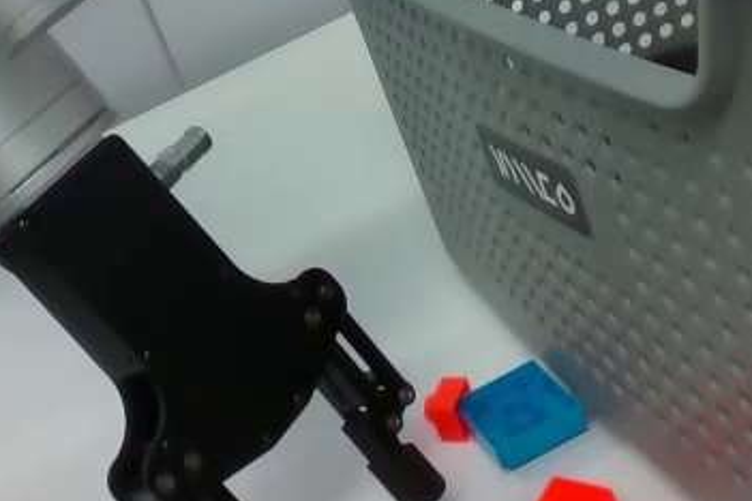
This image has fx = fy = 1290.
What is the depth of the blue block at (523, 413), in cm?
39.6
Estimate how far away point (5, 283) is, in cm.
63.5
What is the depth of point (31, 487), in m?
0.48
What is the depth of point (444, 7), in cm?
32.9
